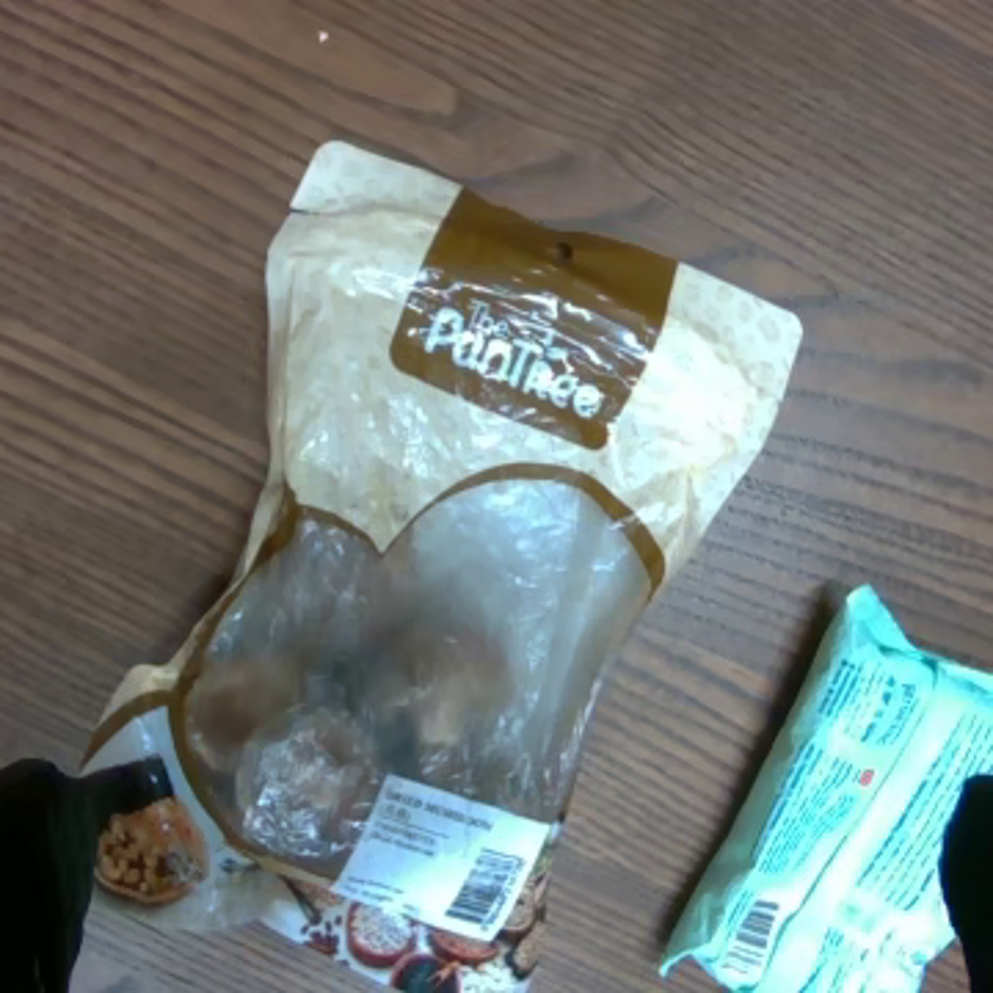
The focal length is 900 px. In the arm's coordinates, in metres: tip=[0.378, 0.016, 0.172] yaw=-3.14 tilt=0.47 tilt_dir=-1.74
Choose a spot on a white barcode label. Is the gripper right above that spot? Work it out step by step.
White barcode label: at (442, 856)
Going straight down, the gripper lands at: (458, 627)
Gap right in the picture ≈ -0.003 m
Gap up in the picture ≈ -0.060 m
Picture right, in the arm's axes = (cos(yaw), sin(yaw)) = (cos(-3.14), sin(-3.14)) = (-1.000, -0.002)
Picture up, in the arm's axes = (-sin(yaw), cos(yaw)) = (0.002, -1.000)
Move = gap right · picture right + gap up · picture up = -0.003 · (-1.000, -0.002) + (-0.060) · (0.002, -1.000) = (0.003, 0.060) m
Target = tip + move = (0.378, 0.016) + (0.003, 0.060) = (0.381, 0.076) m
Distance to move = √(0.003² + 0.060²) = 0.060 m
Lined up (within 0.02 m)? 0.060 ≥ 0.02, so no
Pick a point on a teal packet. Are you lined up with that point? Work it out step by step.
Teal packet: at (817, 914)
Going straight down, the gripper lands at: (458, 627)
Gap right in the picture ≈ 0.107 m
Gap up in the picture ≈ -0.085 m
Picture right, in the arm's axes = (cos(yaw), sin(yaw)) = (cos(-3.14), sin(-3.14)) = (-1.000, -0.002)
Picture up, in the arm's axes = (-sin(yaw), cos(yaw)) = (0.002, -1.000)
Move = gap right · picture right + gap up · picture up = 0.107 · (-1.000, -0.002) + (-0.085) · (0.002, -1.000) = (-0.107, 0.085) m
Target = tip + move = (0.378, 0.016) + (-0.107, 0.085) = (0.271, 0.101) m
Distance to move = √((-0.107)² + 0.085²) = 0.137 m
Lined up (within 0.02 m)? 0.137 ≥ 0.02, so no
